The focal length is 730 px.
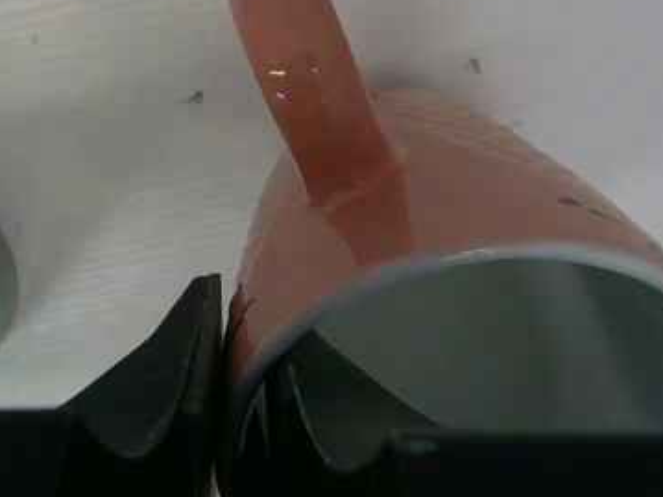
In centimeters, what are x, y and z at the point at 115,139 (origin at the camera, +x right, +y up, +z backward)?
(-6.3, 3.2, -20.6)

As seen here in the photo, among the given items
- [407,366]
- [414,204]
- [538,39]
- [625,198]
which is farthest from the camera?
[625,198]

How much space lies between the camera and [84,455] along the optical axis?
0.04 meters

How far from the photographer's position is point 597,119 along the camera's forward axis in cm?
21.0

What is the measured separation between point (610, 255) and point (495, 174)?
0.03 meters

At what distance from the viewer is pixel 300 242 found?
0.379 feet

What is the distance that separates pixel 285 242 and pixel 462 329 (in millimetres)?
71

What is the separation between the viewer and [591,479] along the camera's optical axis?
0.114ft

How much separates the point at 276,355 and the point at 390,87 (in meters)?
0.12

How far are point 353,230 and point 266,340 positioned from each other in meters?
0.02

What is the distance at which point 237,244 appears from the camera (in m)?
0.22

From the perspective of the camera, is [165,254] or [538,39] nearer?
[538,39]

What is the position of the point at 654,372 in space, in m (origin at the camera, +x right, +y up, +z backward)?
(0.058, -0.022, -0.139)

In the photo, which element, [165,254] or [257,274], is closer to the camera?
[257,274]

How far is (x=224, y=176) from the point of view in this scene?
21.3 centimetres

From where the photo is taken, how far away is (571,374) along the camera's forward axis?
0.16 meters

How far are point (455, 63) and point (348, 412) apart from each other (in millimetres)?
142

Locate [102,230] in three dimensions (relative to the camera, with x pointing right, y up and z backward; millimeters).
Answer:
(-71, 6, -219)

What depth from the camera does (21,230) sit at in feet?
0.71

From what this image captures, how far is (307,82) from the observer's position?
0.361 ft

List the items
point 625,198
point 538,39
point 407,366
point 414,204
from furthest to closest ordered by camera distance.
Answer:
point 625,198
point 538,39
point 407,366
point 414,204

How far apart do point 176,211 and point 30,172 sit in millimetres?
46
